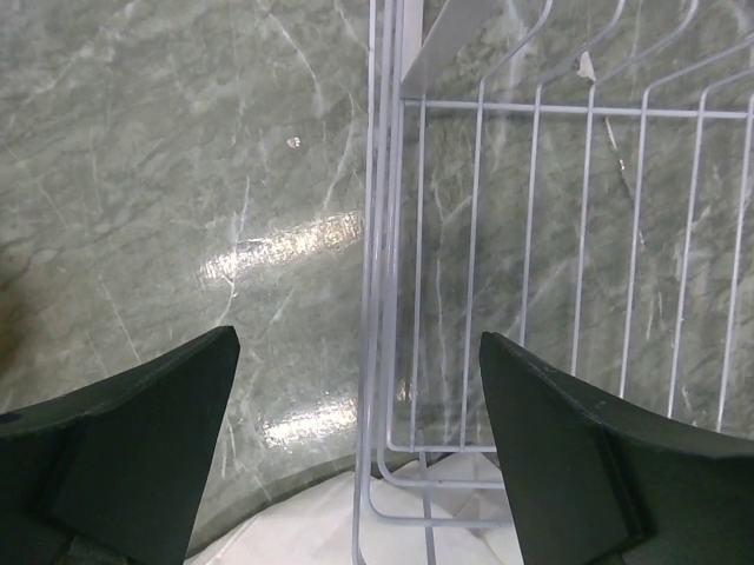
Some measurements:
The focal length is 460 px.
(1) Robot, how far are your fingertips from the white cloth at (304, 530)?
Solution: The white cloth at (304, 530) is located 0.165 m from the end effector's fingertips.
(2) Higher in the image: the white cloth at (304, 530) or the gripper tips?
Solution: The gripper tips are higher in the image.
